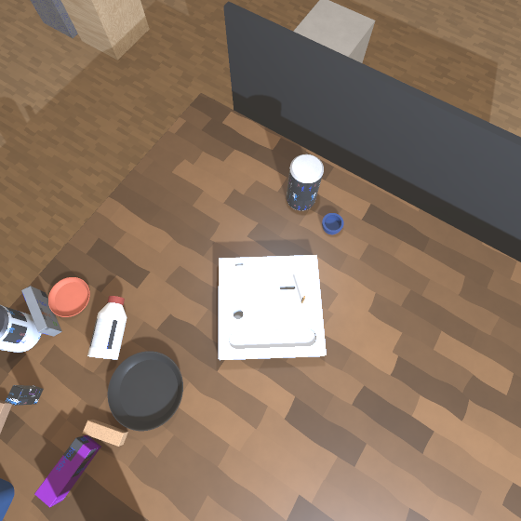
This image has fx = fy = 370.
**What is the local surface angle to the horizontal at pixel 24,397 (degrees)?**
89

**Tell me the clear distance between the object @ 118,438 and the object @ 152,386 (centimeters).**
1

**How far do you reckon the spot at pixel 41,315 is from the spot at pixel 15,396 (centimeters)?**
14

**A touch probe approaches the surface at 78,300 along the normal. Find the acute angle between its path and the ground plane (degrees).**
90

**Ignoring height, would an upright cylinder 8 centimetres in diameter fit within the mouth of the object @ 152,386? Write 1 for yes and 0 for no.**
1

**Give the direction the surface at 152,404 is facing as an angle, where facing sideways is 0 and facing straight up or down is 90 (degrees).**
90

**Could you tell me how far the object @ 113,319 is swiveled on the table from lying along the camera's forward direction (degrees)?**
6

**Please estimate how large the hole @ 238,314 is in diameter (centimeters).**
2

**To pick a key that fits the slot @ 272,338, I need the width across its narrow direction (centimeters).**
3

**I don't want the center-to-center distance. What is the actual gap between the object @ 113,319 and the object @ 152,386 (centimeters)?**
1

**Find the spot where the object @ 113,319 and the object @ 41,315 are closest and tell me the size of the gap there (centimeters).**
8

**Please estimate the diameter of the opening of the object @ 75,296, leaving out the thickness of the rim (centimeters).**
8

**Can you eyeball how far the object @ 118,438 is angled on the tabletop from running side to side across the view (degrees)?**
17

